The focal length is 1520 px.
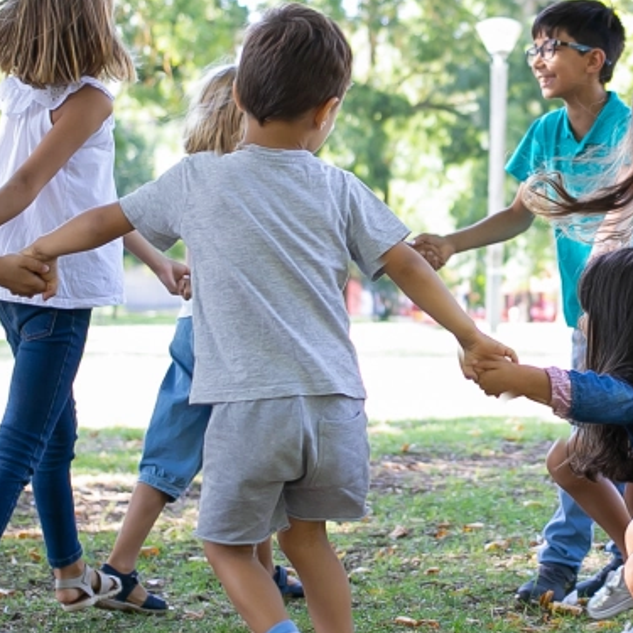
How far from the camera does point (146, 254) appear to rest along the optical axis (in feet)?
16.4

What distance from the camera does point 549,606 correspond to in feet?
16.9

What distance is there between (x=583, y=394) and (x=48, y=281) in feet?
4.84

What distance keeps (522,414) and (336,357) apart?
30.6 ft

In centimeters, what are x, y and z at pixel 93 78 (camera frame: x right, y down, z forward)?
(-67, -72, 454)

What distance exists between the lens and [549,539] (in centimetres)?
531

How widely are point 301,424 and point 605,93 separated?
7.24 ft

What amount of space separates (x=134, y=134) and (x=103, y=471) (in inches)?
1613

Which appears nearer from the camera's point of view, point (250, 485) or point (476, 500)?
point (250, 485)

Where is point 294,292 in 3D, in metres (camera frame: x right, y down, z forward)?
(-0.05, -0.06, 3.59)

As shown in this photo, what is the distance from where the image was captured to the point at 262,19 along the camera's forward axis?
3733mm

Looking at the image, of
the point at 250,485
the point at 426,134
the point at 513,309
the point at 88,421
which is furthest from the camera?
the point at 513,309

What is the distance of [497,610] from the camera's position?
5137 mm

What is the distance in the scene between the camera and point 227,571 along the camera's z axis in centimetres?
364

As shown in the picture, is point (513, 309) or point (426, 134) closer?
point (426, 134)

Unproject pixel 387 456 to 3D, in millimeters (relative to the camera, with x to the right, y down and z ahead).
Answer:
(441, 874, 9478)

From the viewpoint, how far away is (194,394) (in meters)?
3.54

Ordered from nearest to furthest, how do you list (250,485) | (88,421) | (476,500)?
(250,485) → (476,500) → (88,421)

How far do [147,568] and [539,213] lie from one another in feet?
7.28

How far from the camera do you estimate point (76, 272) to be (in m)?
4.51

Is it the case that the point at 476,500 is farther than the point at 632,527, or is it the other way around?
the point at 476,500

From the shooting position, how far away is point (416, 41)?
33687 millimetres

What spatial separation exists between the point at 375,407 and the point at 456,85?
22572 mm
